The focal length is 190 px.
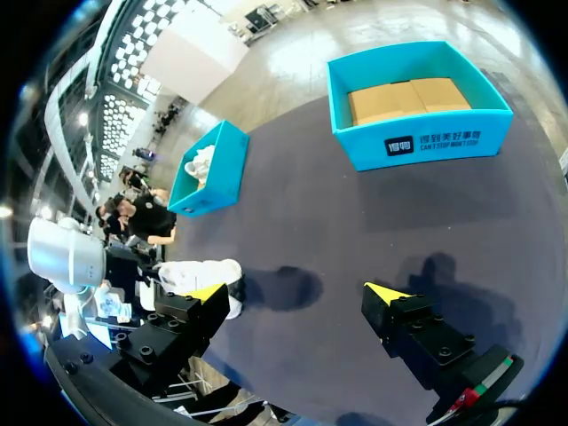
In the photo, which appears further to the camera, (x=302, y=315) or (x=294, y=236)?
(x=294, y=236)

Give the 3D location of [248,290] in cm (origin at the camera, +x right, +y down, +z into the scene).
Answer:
(-13.5, 20.5, 49.1)

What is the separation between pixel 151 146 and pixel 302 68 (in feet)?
22.682

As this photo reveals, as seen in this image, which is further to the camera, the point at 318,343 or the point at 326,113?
the point at 326,113

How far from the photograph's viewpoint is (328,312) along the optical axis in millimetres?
355

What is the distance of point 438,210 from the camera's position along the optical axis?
285 mm

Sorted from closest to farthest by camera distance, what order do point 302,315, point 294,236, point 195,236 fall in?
point 302,315, point 294,236, point 195,236

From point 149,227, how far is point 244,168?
55.25 inches

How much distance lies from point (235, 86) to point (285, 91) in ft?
7.175

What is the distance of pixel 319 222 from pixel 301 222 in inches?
1.92

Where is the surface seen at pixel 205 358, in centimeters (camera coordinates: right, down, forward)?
(-37.0, 57.1, 53.0)

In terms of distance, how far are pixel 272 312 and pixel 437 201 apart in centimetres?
46.0

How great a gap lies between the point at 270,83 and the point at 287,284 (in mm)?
3183

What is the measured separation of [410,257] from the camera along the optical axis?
298 millimetres

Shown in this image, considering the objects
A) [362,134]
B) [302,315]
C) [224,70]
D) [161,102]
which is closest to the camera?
[362,134]

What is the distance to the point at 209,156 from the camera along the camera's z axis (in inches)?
26.12

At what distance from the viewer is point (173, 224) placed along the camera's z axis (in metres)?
1.525

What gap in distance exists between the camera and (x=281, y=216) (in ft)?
1.623

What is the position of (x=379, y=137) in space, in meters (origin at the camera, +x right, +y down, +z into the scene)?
(0.144, -0.142, 0.281)

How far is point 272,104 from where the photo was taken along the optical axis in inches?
86.91

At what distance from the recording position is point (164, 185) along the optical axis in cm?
392.5

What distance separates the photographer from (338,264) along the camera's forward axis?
1.234 ft

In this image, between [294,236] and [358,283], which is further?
[294,236]
